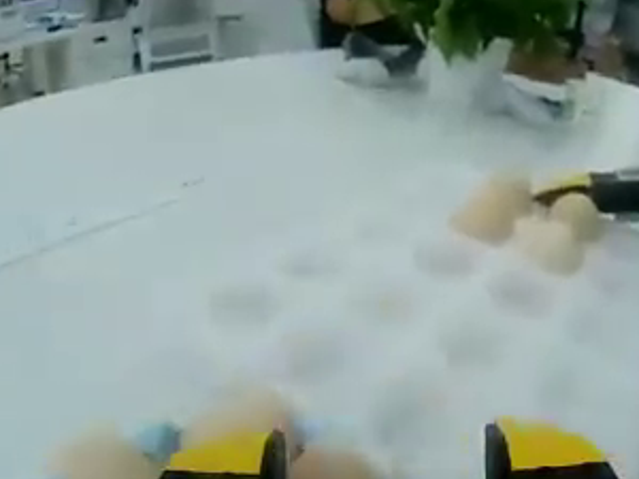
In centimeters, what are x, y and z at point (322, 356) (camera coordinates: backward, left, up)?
(-19.7, -0.1, -5.2)

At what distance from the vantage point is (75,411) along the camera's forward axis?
0.20m

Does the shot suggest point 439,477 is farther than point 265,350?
No

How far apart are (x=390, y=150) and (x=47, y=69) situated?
8.847ft

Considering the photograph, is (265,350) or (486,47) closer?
(265,350)

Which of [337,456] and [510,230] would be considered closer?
[337,456]

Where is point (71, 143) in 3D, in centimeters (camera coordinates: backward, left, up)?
(-51.8, 32.8, 11.9)

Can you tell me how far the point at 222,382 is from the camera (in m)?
0.18

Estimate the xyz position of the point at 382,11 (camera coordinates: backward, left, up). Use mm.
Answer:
(-747, -107, 417)

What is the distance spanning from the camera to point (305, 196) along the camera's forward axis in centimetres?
40.4

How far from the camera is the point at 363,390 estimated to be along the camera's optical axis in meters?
0.18

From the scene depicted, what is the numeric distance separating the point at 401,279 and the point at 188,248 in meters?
0.16

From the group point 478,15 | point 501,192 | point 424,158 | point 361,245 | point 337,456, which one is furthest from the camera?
point 478,15

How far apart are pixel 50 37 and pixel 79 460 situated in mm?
2773

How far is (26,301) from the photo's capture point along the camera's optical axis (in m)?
0.26

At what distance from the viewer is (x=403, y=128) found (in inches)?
23.30

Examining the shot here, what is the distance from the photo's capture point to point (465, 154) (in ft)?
1.70

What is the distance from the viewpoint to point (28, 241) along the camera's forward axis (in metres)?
0.32

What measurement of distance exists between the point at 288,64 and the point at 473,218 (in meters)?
0.82

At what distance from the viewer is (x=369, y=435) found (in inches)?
6.26

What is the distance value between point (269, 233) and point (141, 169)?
0.19 meters

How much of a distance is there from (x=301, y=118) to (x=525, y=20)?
1.225 ft

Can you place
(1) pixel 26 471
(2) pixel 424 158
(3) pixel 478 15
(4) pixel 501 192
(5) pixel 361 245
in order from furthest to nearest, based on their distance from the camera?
1. (3) pixel 478 15
2. (2) pixel 424 158
3. (4) pixel 501 192
4. (5) pixel 361 245
5. (1) pixel 26 471
